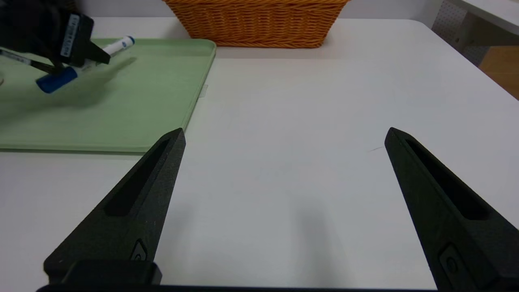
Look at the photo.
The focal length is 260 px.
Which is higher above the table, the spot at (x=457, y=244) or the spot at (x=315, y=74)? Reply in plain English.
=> Of the spot at (x=457, y=244) and the spot at (x=315, y=74), the spot at (x=457, y=244) is higher.
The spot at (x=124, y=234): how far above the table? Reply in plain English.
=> The spot at (x=124, y=234) is 122 millimeters above the table.
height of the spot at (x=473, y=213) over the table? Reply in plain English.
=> Relative to the table, the height of the spot at (x=473, y=213) is 116 millimeters.
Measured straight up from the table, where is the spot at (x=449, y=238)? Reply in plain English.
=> Measured up from the table, the spot at (x=449, y=238) is at 113 millimeters.
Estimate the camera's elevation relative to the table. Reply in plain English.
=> The camera is 184 millimeters above the table.
